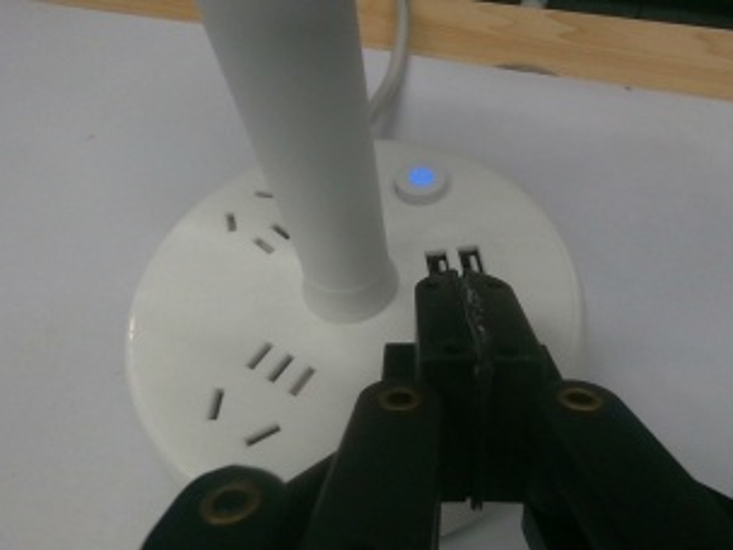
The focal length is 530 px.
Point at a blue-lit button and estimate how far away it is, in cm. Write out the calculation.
Pixel: (423, 177)
Edge pixels: (396, 184), (447, 184)
Apparent size = 447 - 396 = 51 px
Actual size ~ 1.5 cm
Distance = focal length * actual size / apparent size = 530 * 1.5 / 51 = 15.6 cm
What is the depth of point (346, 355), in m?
0.12
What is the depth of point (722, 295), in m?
0.16
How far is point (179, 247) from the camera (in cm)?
14.5
